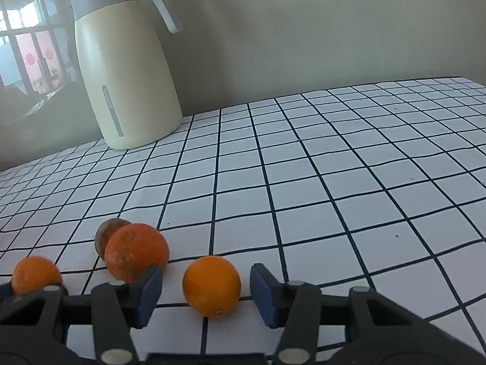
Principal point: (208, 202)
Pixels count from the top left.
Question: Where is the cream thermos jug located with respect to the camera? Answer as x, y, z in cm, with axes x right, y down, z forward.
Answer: [-11.6, -18.8, 37.4]

